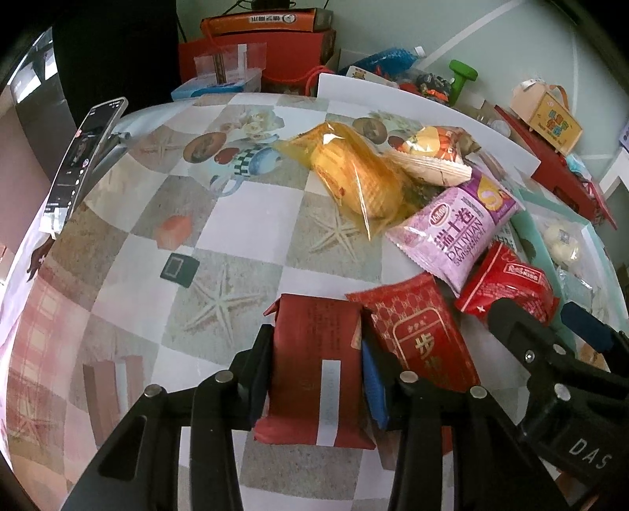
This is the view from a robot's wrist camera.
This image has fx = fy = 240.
Checking: how far is the spot at pixel (256, 457) from my camera right now? Reply in plain English.
Depth: 9.5 centimetres.
Depth to the spot at pixel (167, 112), please. Reply in plain English.
Its depth is about 24.5 centimetres.
How far does the camera sit from the spot at pixel (265, 155)? Reply in plain English.
Depth: 19.6 centimetres.
Quick check: how far is the spot at pixel (265, 155) from the spot at pixel (125, 342)? Reply in plain English.
Estimated: 18.5 centimetres.
In this picture, how far from the camera is the spot at pixel (125, 342)? Reply in plain English.
Roughly 11.1 centimetres from the viewpoint.
What's the camera depth reading for the spot at pixel (336, 181)? Reply in plain English.
Maybe 15.5 centimetres.
How far into the scene is the spot at pixel (443, 340), counting from the camera? Reply in plain English.
It's roughly 12.1 centimetres from the lens.
Estimate the camera's range to the spot at pixel (183, 292). Reply in plain English.
Approximately 13.2 centimetres.
